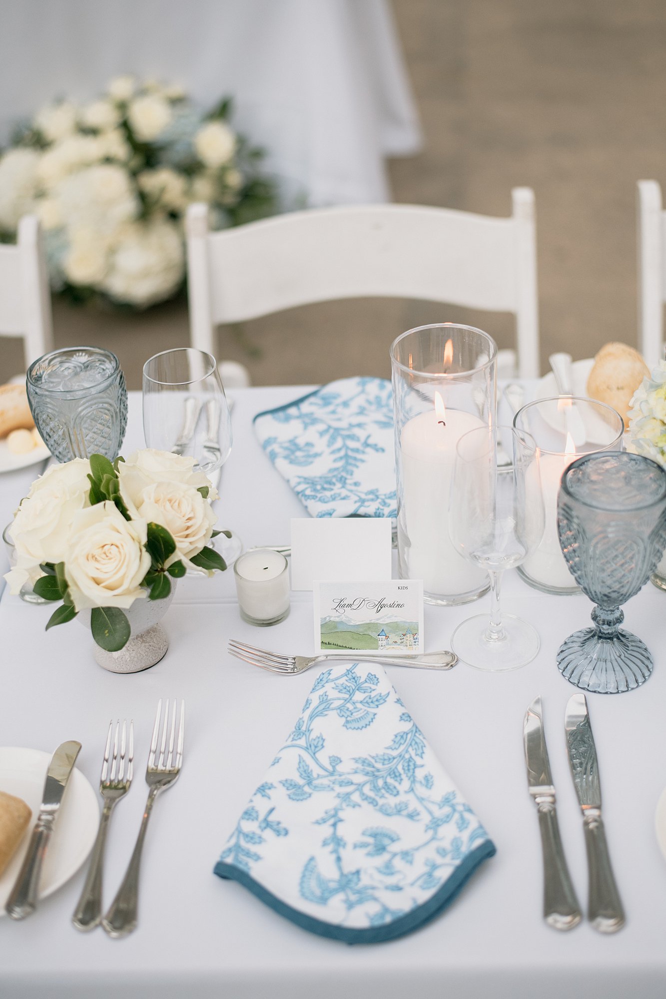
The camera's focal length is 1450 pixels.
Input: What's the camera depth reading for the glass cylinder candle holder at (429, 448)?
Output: 124 centimeters
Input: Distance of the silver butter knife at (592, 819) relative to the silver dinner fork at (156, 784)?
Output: 33 centimeters
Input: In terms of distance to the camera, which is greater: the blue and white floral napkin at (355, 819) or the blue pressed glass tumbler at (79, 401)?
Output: the blue pressed glass tumbler
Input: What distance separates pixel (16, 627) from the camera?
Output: 128 centimeters
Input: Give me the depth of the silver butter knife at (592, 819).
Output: 107 centimeters
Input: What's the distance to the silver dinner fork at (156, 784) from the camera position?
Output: 111 centimeters
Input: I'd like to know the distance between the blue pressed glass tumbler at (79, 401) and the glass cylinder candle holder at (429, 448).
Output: 32 centimeters
